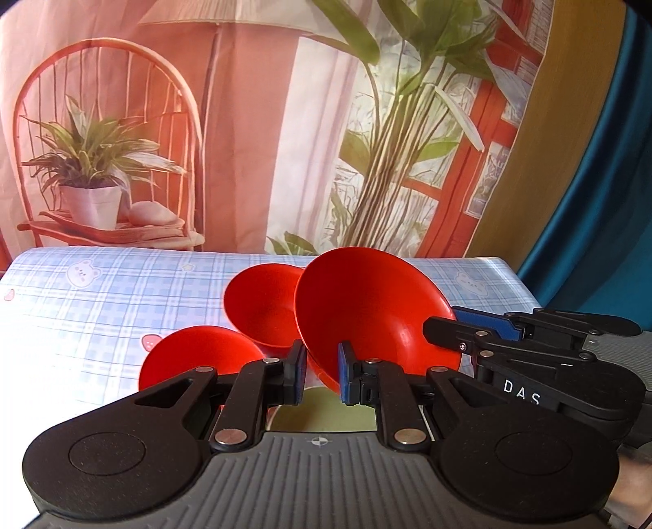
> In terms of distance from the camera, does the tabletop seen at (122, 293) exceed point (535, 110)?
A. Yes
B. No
B. No
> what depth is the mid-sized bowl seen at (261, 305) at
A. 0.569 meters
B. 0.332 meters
B. 0.332 meters
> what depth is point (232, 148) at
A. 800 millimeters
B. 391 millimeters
B. 391 millimeters
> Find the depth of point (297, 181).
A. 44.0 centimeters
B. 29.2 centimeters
A. 44.0 centimeters
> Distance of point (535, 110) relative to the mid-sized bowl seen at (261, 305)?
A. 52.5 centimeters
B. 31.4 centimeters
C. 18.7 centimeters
A. 52.5 centimeters
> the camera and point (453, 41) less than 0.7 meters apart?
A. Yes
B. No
A. Yes
